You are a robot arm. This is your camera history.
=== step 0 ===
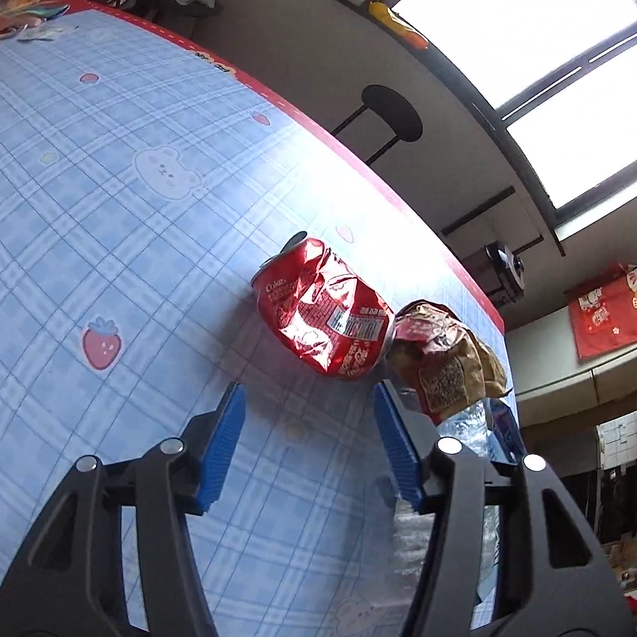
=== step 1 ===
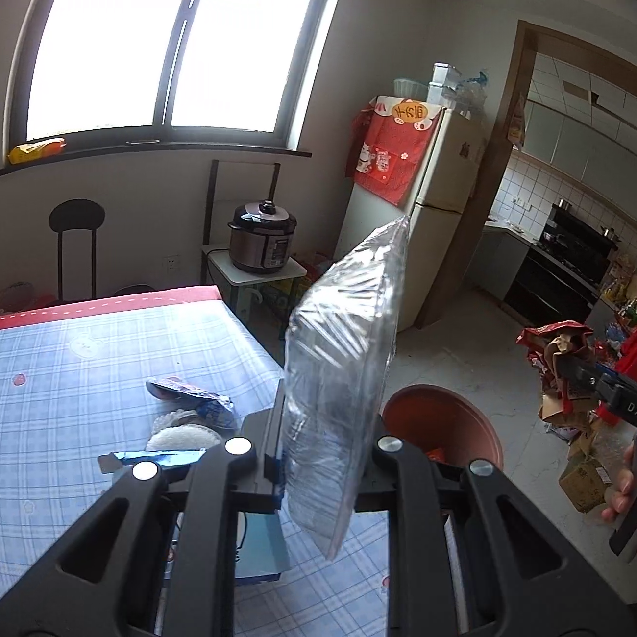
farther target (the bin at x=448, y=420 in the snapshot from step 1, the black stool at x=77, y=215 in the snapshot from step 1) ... the black stool
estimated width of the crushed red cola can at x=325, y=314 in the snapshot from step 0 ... 9.6cm
